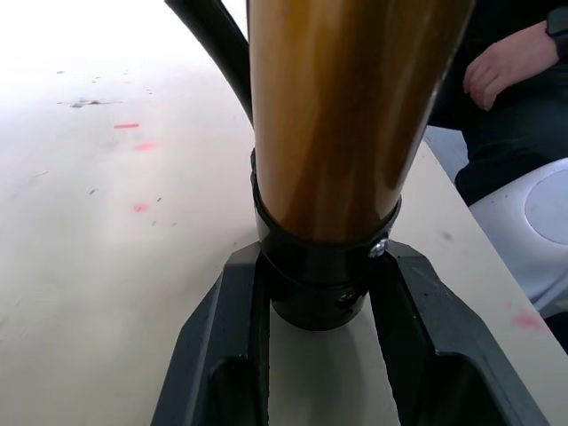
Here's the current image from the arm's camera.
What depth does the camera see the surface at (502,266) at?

Maybe 10.9 cm.

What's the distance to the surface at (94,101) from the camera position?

About 16.0 cm from the camera.

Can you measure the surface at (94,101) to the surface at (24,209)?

About 6.8 cm.

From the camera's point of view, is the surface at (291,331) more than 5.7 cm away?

Yes

